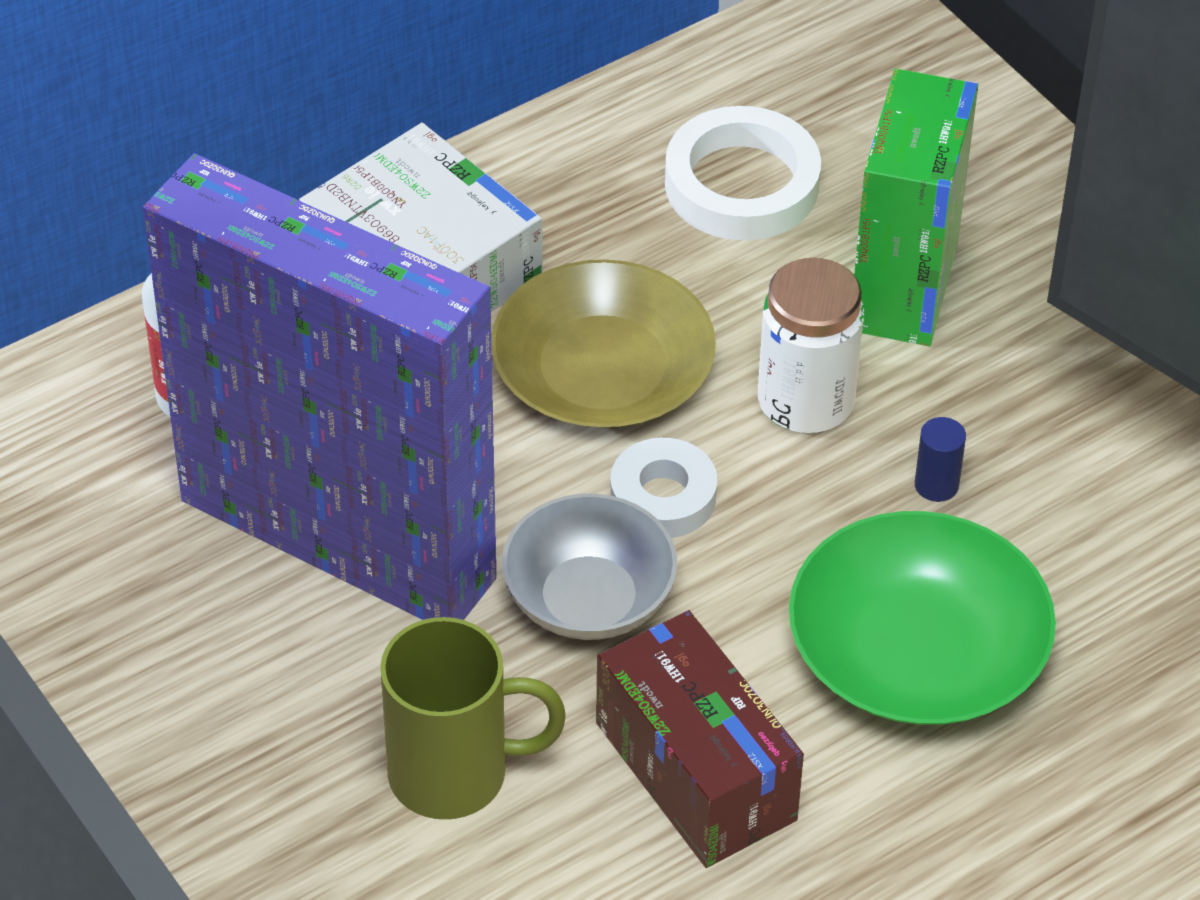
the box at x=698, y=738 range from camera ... 6.7 feet
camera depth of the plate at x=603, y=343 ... 7.6 feet
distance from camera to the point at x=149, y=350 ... 7.4 feet
